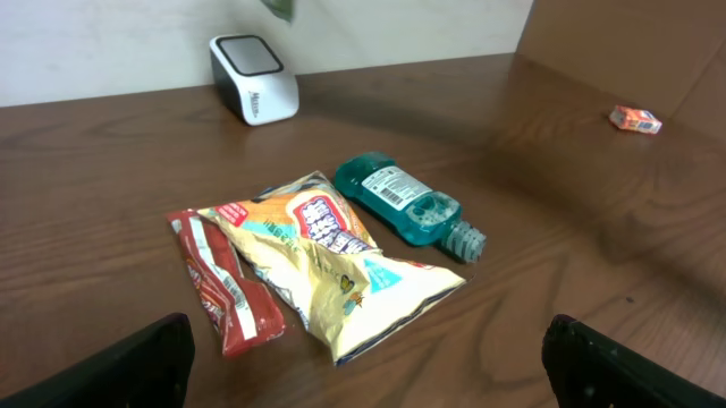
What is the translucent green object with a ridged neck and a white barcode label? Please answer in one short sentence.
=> It is a small plastic bottle lying on its side.
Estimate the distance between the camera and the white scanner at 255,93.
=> 492 mm
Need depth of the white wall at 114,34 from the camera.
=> 497 mm
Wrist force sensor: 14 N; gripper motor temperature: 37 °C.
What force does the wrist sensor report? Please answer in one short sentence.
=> The wrist sensor reports a force of 14 N.
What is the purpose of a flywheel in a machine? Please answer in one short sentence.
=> A flywheel stores rotational energy and helps keep the machine's speed steady.
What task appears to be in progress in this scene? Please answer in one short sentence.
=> The gripper appears to be about to pick up items from the table, possibly to clear away litter.
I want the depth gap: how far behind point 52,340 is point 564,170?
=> 295 mm
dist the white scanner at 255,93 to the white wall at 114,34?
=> 214 mm
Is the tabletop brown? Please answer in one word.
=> Yes
